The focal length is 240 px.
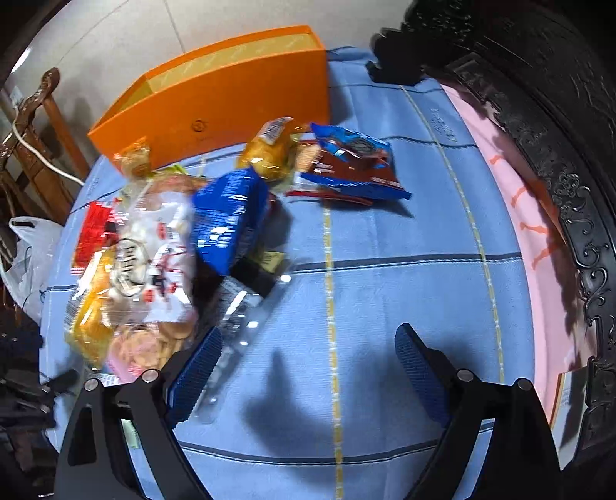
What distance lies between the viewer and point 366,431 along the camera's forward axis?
0.144 meters

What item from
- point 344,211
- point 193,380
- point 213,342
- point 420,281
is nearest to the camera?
point 193,380

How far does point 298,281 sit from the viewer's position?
0.198 meters

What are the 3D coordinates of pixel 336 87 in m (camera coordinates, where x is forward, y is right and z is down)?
(0.325, 0.046, -0.299)

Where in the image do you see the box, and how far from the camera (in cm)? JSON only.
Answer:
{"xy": [216, 100], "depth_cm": 21.0}

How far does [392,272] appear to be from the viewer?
0.194 m

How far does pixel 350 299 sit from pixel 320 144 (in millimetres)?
154

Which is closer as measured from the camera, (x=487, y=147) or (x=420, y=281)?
(x=420, y=281)

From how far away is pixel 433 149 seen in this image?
251 mm

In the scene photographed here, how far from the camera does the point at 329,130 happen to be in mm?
202

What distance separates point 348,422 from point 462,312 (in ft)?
0.435

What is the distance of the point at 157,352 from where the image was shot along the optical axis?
0.418ft

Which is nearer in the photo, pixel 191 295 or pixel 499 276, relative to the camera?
pixel 191 295

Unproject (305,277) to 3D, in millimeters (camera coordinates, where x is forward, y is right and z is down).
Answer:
(199, -3, 14)

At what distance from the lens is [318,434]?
0.483ft

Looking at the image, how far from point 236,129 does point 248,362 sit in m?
0.265

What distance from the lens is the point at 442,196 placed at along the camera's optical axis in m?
0.221

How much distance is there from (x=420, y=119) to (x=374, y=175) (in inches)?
7.97
